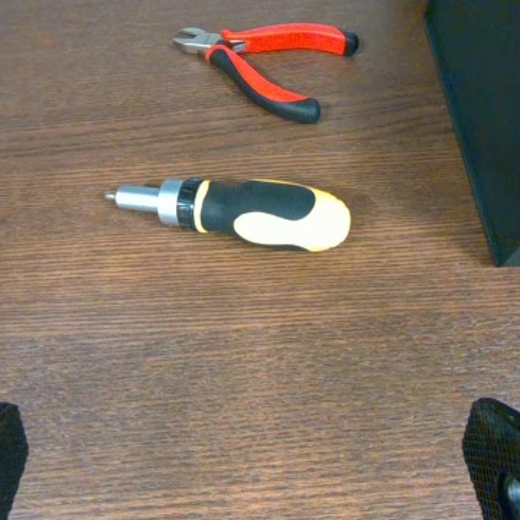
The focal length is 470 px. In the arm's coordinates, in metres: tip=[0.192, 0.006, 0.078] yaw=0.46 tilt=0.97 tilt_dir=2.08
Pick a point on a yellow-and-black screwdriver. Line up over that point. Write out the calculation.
Yellow-and-black screwdriver: at (247, 213)
Going straight down, the gripper lands at: (262, 472)
Gap right in the picture ≈ -0.005 m
Gap up in the picture ≈ 0.098 m
Picture right, in the arm's axes = (cos(yaw), sin(yaw)) = (cos(0.46), sin(0.46)) = (0.896, 0.444)
Picture up, in the arm's axes = (-sin(yaw), cos(yaw)) = (-0.444, 0.896)
Move = gap right × picture right + gap up × picture up = -0.005 × (0.896, 0.444) + 0.098 × (-0.444, 0.896) = (-0.048, 0.086) m
Goal = tip + move = (0.192, 0.006) + (-0.048, 0.086) = (0.144, 0.092) m
Distance to move = √((-0.048)² + 0.086²) = 0.098 m
Lined up already (within 0.02 m)? 0.098 ≥ 0.02, so no
